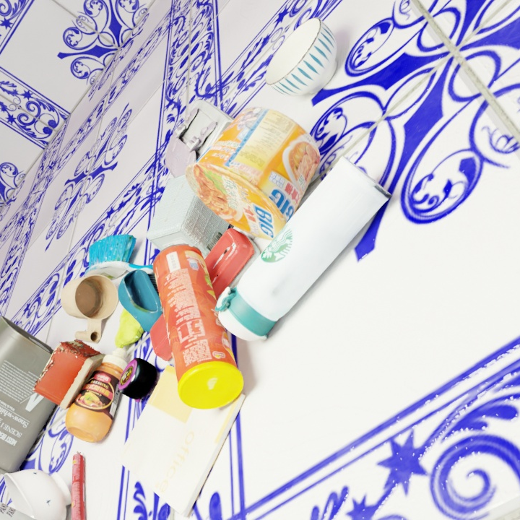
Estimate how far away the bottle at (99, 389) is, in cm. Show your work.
Opposite edges: (116, 349), (93, 443)
Real size across the view: about 14.6 cm
Apparent size = sqrt((116 - 93)^2 + (443 - 349)^2) = 97 px
Focal length: about 660 px
Distance from the camera = focal length * real size / apparent size = 660 * 14.6 / 97 = 99.3 cm
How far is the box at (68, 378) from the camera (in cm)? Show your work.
Opposite edges: (85, 343), (49, 400)
Real size across the view: about 10.6 cm
Apparent size = sqrt((85 - 49)^2 + (400 - 343)^2) = 67 px
Distance from the camera = focal length * real size / apparent size = 660 * 10.6 / 67 = 104.4 cm
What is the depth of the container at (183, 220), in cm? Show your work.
Opposite edges: (158, 202), (213, 246)
Real size across the view: about 10.5 cm
Apparent size = sqrt((213 - 158)^2 + (246 - 202)^2) = 70 px
Distance from the camera = focal length * real size / apparent size = 660 * 10.5 / 70 = 99.0 cm
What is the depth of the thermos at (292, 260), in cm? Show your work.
Opposite edges: (368, 176), (229, 332)
Real size across the view: about 22.8 cm
Apparent size = sqrt((368 - 229)^2 + (332 - 176)^2) = 209 px
Distance from the camera = focal length * real size / apparent size = 660 * 22.8 / 209 = 72.0 cm
